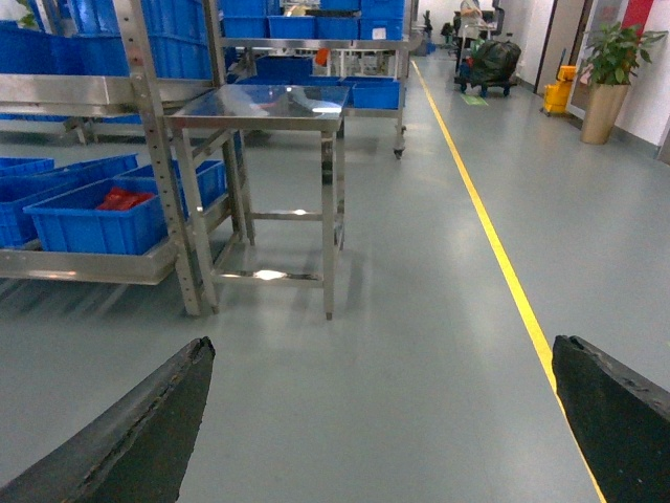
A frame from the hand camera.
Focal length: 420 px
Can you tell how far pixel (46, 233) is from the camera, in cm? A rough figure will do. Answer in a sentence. Pixel (46, 233) has a depth from the camera of 137 cm.
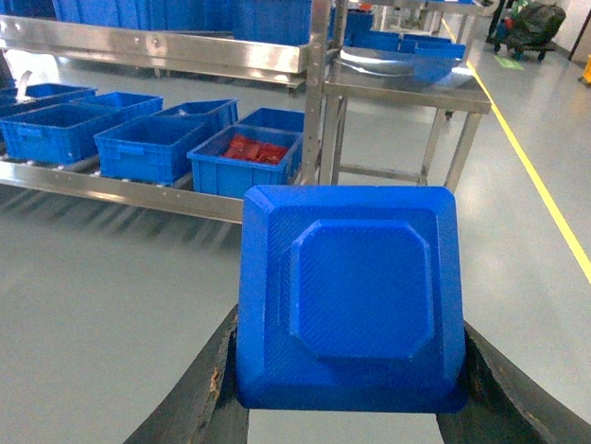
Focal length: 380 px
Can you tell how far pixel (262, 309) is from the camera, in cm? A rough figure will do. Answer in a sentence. Pixel (262, 309) has a depth from the camera of 7 cm.
